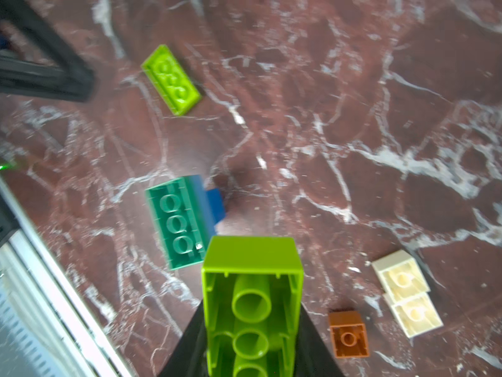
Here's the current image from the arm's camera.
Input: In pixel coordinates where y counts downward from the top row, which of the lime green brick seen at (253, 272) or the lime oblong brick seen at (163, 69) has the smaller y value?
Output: the lime oblong brick
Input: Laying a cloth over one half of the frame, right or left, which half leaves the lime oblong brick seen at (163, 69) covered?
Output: left
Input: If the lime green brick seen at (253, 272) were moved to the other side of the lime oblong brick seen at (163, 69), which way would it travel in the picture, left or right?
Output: left
